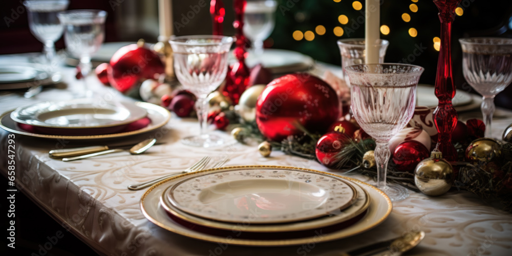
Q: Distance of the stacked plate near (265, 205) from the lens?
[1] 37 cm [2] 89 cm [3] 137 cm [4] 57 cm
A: 2
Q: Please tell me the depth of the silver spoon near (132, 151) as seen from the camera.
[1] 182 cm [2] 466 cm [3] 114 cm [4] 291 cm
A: 3
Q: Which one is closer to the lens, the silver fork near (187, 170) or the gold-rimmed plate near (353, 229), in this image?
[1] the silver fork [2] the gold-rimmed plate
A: 2
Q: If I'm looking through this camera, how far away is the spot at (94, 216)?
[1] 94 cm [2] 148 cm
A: 1
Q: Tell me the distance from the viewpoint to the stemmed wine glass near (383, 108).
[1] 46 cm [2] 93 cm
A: 2
